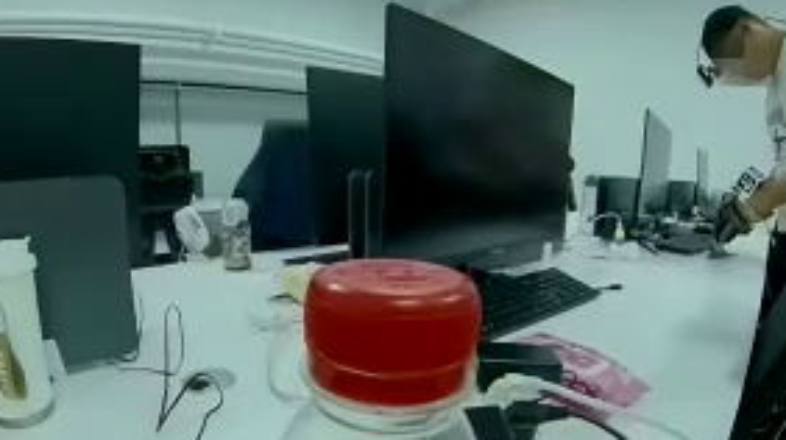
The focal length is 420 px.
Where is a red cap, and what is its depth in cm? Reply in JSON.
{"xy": [394, 332], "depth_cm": 6.6}
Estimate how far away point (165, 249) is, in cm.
257.4
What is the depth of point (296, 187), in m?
1.329
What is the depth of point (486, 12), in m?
3.721
